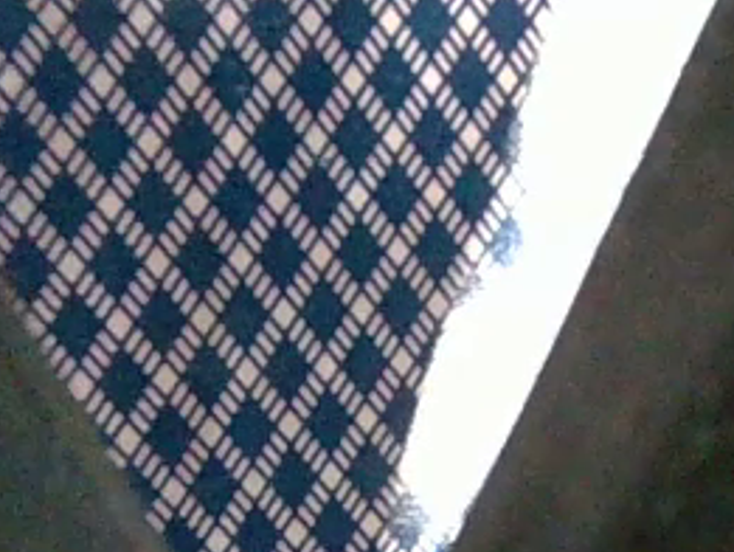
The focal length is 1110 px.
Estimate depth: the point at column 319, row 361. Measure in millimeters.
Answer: Somewhere near 63 millimeters.
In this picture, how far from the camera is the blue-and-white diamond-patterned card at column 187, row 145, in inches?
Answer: 2.3 inches from the camera.
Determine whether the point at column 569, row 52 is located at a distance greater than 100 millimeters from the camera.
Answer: no
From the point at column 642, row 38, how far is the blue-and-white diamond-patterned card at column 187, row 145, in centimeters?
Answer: Around 2.6 centimeters.
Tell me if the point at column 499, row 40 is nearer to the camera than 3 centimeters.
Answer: no
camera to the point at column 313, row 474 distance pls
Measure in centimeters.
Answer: Approximately 6.3 centimeters.
